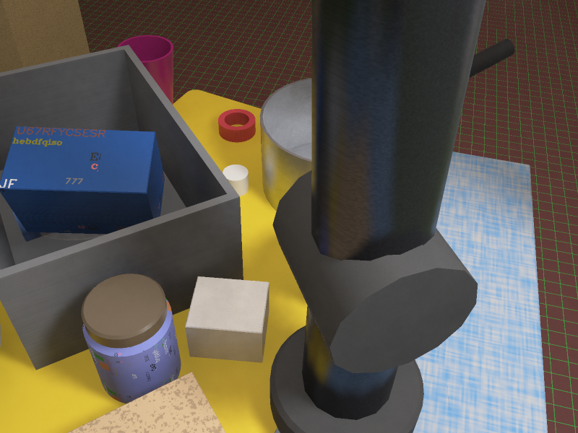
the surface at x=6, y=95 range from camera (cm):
64
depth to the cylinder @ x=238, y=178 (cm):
66
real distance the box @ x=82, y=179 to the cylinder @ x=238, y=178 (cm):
21
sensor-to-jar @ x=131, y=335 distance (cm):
42
